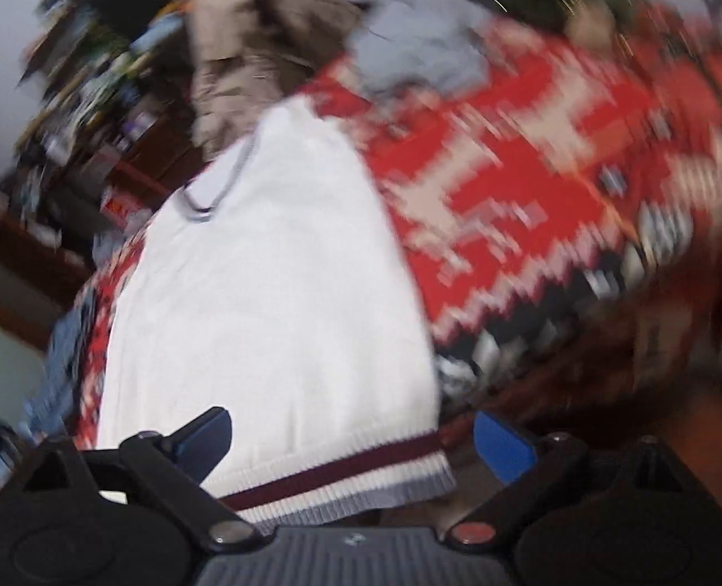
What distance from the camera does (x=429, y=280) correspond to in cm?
26.8

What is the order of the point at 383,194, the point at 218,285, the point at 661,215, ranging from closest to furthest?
1. the point at 661,215
2. the point at 383,194
3. the point at 218,285

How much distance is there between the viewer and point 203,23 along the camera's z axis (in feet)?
2.889

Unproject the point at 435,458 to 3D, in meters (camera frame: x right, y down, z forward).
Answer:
(0.044, 0.096, 0.224)

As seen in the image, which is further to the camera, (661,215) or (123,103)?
(123,103)

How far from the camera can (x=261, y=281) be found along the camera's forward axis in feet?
1.180

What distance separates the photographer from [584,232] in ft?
0.720

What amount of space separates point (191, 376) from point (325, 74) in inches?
19.91

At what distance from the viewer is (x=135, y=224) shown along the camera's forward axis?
194.0 centimetres

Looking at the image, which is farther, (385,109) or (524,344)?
(385,109)

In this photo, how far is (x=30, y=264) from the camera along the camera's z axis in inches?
87.59

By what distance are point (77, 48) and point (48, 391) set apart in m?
1.867

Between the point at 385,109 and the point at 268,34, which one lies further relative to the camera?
the point at 268,34

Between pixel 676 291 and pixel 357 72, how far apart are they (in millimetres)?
488

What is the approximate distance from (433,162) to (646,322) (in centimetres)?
21.7

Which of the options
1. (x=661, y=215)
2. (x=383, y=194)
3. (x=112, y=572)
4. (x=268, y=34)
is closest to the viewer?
(x=112, y=572)

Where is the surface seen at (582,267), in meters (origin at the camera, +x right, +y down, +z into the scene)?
(0.126, -0.016, 0.211)

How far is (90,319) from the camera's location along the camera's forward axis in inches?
24.34

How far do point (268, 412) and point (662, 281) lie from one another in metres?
0.288

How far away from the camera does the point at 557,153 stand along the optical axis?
0.260m

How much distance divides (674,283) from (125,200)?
231.2 cm

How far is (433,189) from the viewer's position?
1.024 feet

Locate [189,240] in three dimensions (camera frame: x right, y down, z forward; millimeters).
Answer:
(-234, -74, 529)
